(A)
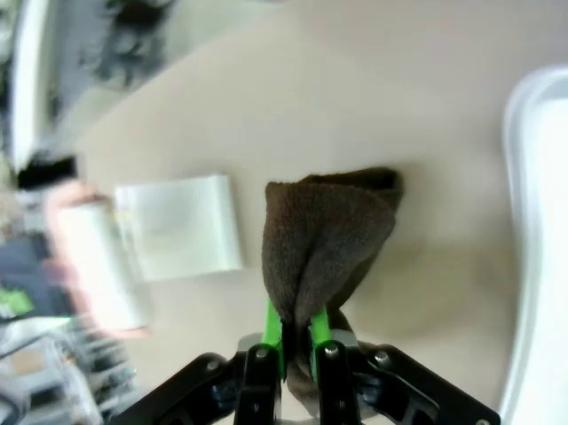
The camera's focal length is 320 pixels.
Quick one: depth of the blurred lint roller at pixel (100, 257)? ~23.2 cm.
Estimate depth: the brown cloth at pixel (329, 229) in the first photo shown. ~12.5 cm.
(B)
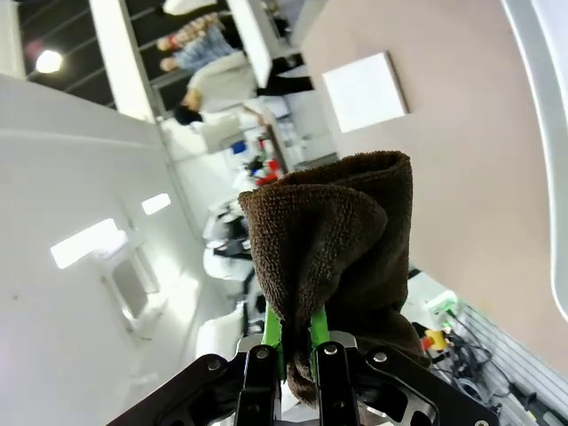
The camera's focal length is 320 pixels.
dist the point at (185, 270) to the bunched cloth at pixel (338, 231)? ~461.7 cm.
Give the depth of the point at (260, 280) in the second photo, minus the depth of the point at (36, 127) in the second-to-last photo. -93.6 cm.
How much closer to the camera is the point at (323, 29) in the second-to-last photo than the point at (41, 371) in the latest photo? 109.5 cm.
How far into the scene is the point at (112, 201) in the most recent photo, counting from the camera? ~313.9 cm.
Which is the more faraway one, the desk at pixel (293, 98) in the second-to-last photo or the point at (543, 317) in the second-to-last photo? The desk at pixel (293, 98) in the second-to-last photo.
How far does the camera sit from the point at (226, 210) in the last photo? ~84.2 cm.
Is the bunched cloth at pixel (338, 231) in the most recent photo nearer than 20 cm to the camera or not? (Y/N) Y.
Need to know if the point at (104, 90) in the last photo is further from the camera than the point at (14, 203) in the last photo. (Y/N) Y.
